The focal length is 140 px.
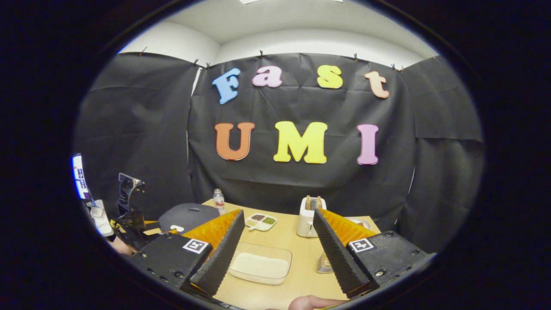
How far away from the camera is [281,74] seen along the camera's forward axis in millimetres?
933

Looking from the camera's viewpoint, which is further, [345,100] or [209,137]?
[209,137]

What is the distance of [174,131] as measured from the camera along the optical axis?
845 mm

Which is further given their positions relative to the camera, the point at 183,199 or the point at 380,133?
the point at 183,199

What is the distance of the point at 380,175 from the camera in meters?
0.806

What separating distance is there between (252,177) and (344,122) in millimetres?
803

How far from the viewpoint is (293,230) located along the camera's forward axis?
649mm

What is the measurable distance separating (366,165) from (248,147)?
874mm

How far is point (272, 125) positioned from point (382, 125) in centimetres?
83.7

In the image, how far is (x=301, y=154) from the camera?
937 millimetres

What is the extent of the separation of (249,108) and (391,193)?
136.2 centimetres

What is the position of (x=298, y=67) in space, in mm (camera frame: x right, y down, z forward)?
(178, -841, 900)

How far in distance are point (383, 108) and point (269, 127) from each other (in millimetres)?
912

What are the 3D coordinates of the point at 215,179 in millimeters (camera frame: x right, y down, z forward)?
(-495, 198, 1016)

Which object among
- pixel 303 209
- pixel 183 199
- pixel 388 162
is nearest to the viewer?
pixel 303 209

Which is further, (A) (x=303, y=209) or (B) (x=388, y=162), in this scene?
(B) (x=388, y=162)

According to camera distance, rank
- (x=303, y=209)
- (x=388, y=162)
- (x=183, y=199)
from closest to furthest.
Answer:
(x=303, y=209) → (x=388, y=162) → (x=183, y=199)

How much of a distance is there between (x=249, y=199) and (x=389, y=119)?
4.220ft

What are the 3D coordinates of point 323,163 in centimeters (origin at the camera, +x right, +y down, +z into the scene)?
(31.9, 4.9, 90.8)

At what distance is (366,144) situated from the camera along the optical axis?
0.826m

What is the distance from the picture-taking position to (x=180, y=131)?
0.896 metres

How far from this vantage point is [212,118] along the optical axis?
3.299 ft

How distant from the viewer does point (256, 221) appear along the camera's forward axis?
72.2 centimetres
